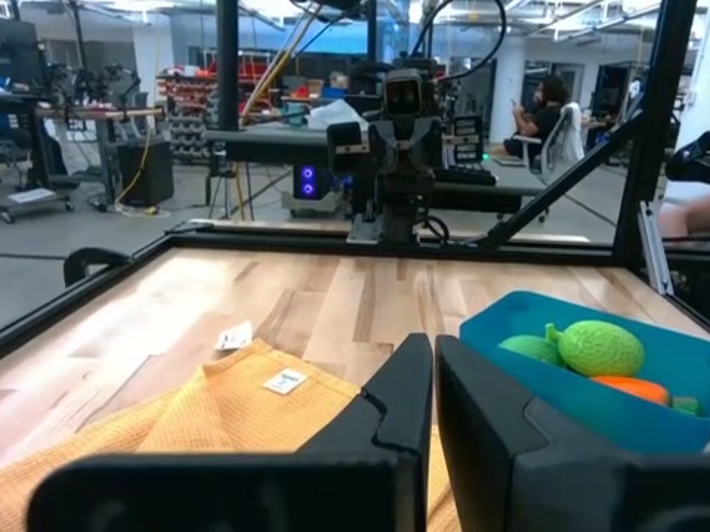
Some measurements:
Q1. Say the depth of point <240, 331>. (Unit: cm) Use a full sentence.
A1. From the lens, point <240, 331> is about 51.6 cm away.

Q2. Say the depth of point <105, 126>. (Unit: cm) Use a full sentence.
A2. From the lens, point <105, 126> is about 401.7 cm away.

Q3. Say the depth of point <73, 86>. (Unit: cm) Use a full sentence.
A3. From the lens, point <73, 86> is about 421.1 cm away.

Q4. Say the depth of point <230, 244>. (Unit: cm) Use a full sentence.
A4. From the lens, point <230, 244> is about 77.8 cm away.

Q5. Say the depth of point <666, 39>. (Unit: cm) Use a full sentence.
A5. From the lens, point <666, 39> is about 62.6 cm away.

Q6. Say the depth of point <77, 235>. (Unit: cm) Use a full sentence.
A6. From the lens, point <77, 235> is about 333.3 cm away.

